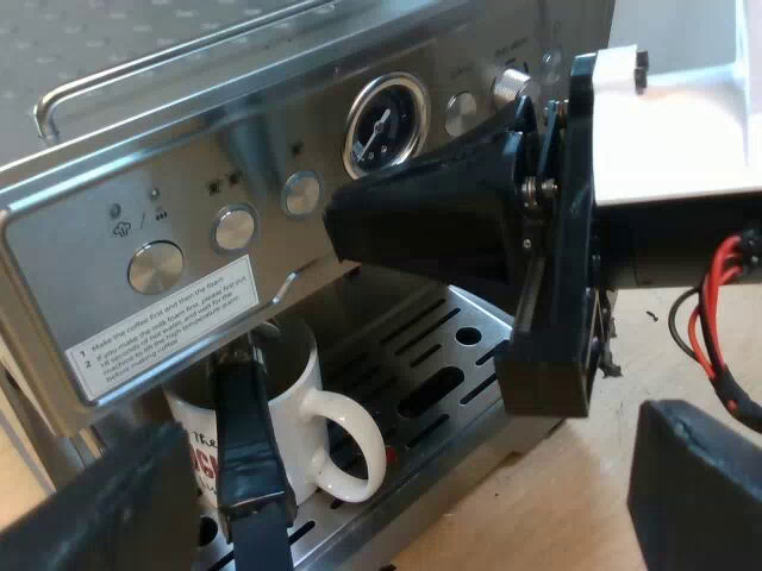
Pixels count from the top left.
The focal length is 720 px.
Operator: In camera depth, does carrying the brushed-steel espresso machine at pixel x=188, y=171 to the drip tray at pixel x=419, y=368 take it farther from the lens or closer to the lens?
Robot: farther
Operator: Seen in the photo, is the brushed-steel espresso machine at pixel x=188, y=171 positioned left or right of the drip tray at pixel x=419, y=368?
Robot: left
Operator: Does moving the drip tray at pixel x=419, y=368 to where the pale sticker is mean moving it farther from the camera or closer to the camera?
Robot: closer
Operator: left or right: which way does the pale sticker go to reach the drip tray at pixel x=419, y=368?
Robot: right
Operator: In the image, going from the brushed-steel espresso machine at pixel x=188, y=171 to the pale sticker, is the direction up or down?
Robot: down
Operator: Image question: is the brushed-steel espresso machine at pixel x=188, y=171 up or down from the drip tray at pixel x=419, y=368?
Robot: up
